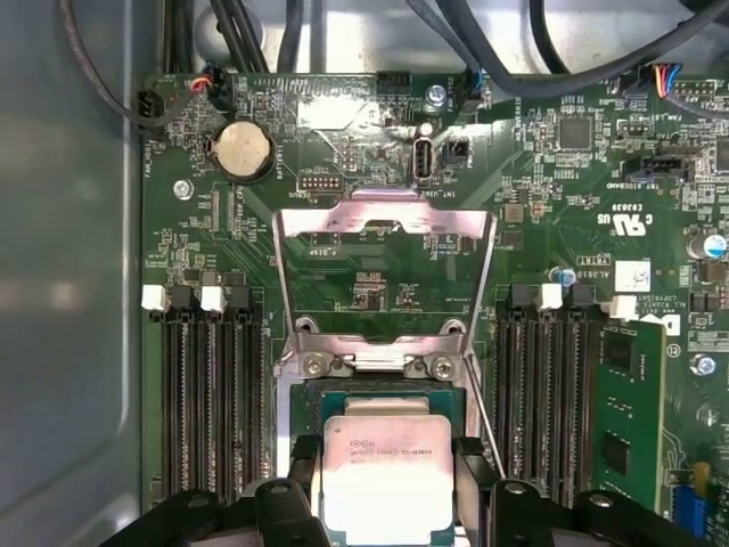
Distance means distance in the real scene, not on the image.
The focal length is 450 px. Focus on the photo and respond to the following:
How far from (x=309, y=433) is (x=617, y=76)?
174mm

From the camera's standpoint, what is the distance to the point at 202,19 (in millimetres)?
184

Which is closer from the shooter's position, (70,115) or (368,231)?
(70,115)

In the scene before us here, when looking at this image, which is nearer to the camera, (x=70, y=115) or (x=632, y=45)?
(x=70, y=115)

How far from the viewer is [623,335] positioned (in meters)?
0.147

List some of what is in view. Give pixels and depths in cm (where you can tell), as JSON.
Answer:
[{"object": "cpu cover", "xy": [387, 217]}, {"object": "thin locking lever", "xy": [485, 423], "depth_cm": 16.8}]

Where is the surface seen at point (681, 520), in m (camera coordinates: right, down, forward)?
(0.118, 0.089, 0.165)

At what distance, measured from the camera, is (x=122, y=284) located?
164mm

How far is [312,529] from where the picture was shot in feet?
0.299

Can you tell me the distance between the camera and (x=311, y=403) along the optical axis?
0.163 metres

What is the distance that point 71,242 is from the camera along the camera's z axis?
0.135 m

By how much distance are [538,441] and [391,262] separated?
3.37 inches

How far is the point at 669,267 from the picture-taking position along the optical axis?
0.167 m

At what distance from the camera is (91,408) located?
0.146 m

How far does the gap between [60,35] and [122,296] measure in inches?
3.31

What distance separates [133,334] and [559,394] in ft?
0.522

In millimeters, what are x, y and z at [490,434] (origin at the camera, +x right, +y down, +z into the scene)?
(48, 58, 168)
